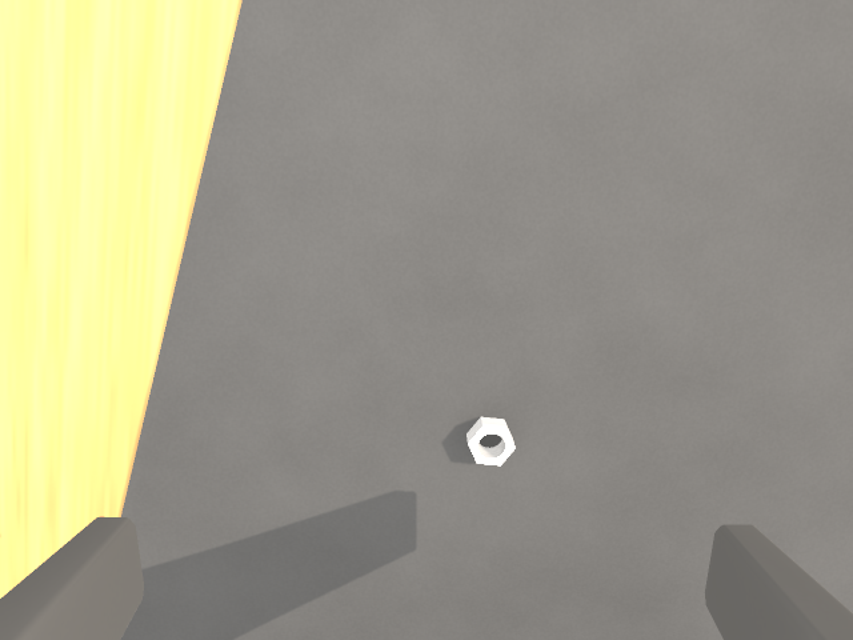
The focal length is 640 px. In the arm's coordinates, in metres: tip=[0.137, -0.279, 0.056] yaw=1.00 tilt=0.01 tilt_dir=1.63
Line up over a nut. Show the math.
Nut: at (493, 452)
Spot straight below the gripper: (424, 431)
Offset right in the picture ≈ 0.016 m
Offset up in the picture ≈ -0.005 m
Picture right, in the arm's axes = (cos(yaw), sin(yaw)) = (cos(1.00), sin(1.00)) = (0.540, 0.841)
Picture up, in the arm's axes = (-sin(yaw), cos(yaw)) = (-0.841, 0.540)
Move = offset right * picture right + offset up * picture up = 0.016 * (0.540, 0.841) + (-0.005) * (-0.841, 0.540) = (0.013, 0.011) m
Goal = tip + move = (0.137, -0.279) + (0.013, 0.011) = (0.150, -0.268) m
Distance to move = sqrt(0.013^2 + 0.011^2) = 0.017 m
Lined up before moving (within 0.02 m)? 0.017 < 0.02, so yes
